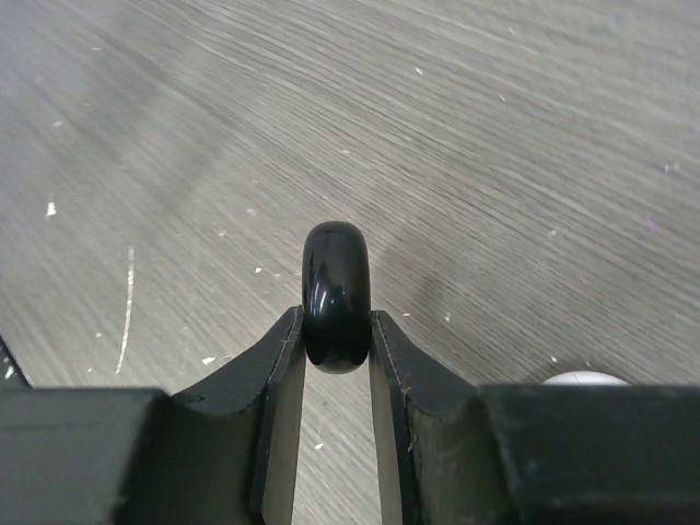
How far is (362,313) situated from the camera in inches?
4.96

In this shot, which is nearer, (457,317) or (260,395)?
(260,395)

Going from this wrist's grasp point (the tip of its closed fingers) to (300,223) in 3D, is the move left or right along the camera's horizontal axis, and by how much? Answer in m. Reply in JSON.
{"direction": "left", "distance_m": 0.021}

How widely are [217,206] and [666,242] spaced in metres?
0.217

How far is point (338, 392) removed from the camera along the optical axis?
0.664 feet

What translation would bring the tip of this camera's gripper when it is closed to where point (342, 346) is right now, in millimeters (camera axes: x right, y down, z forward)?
(2, 5, -24)

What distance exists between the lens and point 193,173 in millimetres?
262

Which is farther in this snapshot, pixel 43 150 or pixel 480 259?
pixel 43 150

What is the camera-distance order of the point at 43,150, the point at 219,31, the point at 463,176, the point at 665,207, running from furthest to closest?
the point at 43,150 > the point at 219,31 > the point at 463,176 > the point at 665,207

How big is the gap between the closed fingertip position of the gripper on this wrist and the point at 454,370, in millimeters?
65

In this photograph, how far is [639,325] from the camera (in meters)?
0.158

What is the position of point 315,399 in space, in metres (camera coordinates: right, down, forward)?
(-0.014, 0.064, 0.207)

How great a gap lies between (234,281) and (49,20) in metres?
0.308

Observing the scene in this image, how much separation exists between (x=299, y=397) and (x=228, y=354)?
0.124 metres

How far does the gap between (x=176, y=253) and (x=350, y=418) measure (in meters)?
0.143

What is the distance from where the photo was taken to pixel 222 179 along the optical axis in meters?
0.252

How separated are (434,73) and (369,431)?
172 mm

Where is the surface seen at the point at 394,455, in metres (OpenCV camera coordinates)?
(0.008, 0.031, 0.072)

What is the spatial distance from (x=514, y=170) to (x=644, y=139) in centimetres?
4.8

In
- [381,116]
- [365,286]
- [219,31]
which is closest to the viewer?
[365,286]

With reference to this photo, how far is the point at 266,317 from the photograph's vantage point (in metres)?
0.225

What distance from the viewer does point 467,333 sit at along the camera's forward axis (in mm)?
183

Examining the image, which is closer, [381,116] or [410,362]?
[410,362]

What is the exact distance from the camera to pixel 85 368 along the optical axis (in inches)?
10.86

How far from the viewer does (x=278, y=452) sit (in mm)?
84

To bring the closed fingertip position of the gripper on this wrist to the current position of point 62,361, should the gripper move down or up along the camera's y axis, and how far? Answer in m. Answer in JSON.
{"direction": "down", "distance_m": 0.045}

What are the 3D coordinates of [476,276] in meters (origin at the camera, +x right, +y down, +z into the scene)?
(0.057, 0.004, 0.185)
